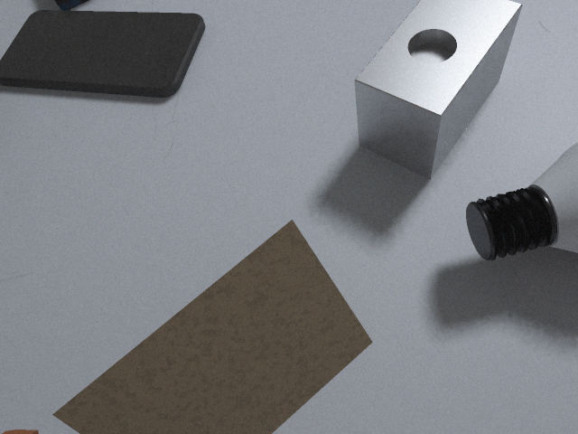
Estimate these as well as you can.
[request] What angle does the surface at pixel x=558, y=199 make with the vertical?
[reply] Approximately 62°
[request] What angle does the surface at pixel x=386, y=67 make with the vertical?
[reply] Approximately 90°
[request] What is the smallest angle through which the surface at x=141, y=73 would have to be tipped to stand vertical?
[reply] Approximately 90°
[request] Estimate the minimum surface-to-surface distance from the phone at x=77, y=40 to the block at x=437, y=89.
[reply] Approximately 12.3 cm
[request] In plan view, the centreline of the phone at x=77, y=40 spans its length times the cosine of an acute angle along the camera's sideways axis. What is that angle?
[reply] Approximately 14°
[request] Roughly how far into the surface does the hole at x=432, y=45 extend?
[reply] Approximately 0.8 cm
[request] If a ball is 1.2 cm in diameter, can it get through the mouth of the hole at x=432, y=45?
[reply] Yes
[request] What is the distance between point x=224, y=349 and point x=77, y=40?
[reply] Approximately 26.2 cm
